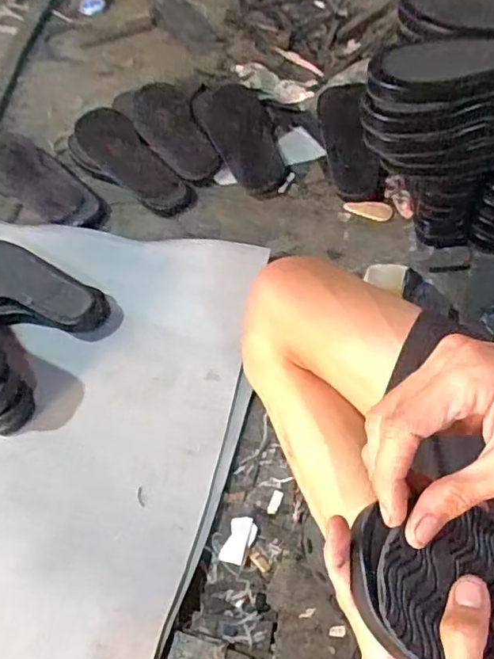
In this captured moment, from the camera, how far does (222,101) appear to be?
1.04m

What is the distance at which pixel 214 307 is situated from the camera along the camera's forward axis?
2.535ft

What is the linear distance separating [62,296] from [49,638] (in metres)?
0.43

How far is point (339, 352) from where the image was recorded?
1.648ft

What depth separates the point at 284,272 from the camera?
21.19 inches

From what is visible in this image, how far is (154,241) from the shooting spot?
886mm

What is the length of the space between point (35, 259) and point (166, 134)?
328 millimetres

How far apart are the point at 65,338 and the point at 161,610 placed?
0.40m

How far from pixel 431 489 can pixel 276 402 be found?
0.29 metres

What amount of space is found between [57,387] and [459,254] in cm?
58.3

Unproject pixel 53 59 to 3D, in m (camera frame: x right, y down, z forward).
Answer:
(-0.348, -0.468, 1.212)

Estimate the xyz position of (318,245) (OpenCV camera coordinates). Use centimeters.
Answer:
(11.1, -10.6, 84.5)

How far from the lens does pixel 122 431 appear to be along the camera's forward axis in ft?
2.31

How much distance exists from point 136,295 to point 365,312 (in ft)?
1.32

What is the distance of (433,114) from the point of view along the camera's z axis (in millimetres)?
677

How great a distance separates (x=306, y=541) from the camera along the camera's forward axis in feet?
1.72

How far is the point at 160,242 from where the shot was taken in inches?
33.97

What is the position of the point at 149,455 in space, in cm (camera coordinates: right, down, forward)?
(-11.9, 16.6, 67.7)
